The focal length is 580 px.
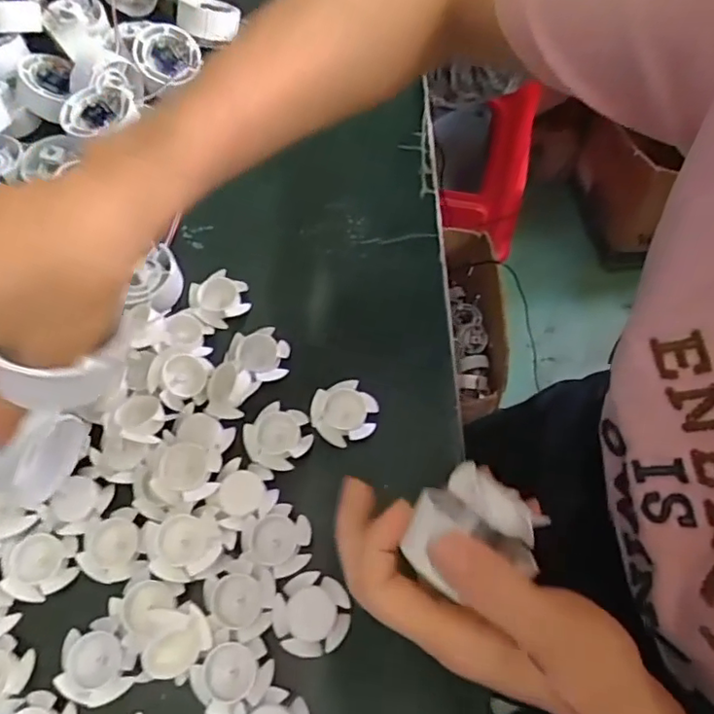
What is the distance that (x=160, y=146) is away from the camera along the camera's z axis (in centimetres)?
22.4

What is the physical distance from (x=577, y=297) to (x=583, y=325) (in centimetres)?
10.6

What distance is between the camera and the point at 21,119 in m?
0.475

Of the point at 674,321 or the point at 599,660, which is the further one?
the point at 674,321

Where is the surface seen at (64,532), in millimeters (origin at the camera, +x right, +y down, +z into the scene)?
(-170, 102, 336)

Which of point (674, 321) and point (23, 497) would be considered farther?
point (23, 497)

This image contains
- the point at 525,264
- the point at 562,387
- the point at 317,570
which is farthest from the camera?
the point at 525,264

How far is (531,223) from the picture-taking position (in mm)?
1401

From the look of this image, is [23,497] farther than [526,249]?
No

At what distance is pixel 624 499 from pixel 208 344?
27.8 centimetres

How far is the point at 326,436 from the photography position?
364 millimetres

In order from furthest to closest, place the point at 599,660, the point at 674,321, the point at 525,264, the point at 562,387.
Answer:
the point at 525,264 → the point at 562,387 → the point at 674,321 → the point at 599,660

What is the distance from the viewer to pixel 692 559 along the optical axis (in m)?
0.284

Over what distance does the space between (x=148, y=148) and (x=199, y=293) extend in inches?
7.41

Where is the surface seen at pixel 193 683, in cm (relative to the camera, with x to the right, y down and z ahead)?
(-8.5, 17.0, 30.0)

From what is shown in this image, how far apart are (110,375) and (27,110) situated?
0.258 metres

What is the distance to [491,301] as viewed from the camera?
1.001m

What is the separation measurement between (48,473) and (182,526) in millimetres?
90

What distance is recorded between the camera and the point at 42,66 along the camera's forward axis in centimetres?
47.4

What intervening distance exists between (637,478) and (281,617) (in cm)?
20.5

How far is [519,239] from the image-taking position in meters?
1.381

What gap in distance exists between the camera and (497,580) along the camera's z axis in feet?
0.679

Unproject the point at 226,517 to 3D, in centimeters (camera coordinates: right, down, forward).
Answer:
(-7.7, 9.4, 33.9)
